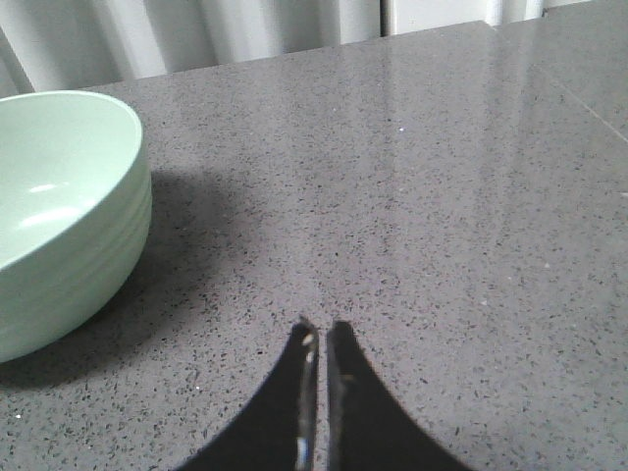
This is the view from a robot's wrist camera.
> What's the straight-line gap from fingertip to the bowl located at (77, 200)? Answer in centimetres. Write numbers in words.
thirty centimetres
